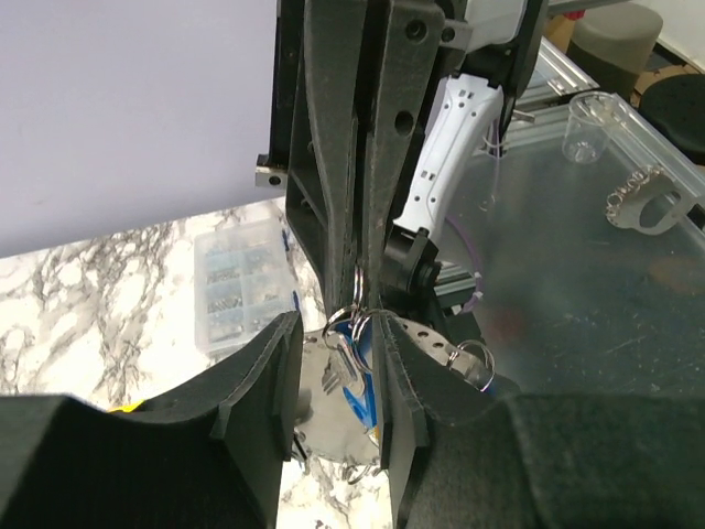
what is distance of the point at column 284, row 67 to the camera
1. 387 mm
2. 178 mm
2
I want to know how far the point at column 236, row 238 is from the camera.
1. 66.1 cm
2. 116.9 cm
1
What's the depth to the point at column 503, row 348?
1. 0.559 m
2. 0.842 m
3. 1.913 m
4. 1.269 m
1
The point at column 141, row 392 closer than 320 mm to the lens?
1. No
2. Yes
1
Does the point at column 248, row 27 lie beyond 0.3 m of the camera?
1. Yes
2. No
1
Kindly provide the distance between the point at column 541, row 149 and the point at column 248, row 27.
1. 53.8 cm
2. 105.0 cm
1
